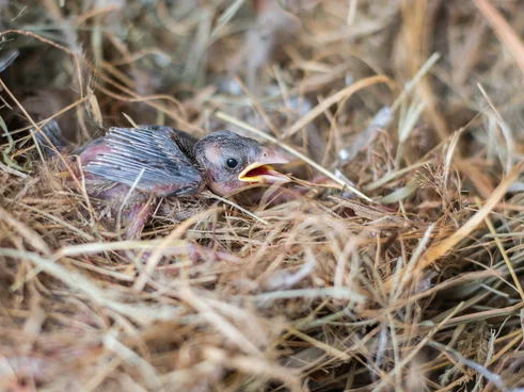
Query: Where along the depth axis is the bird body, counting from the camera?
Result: Estimated at 7.8 inches.
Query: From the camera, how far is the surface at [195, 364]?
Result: Its depth is about 6.4 inches.
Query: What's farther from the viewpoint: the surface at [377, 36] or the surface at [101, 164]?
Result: I think the surface at [377, 36].
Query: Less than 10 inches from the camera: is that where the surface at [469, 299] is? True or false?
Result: true
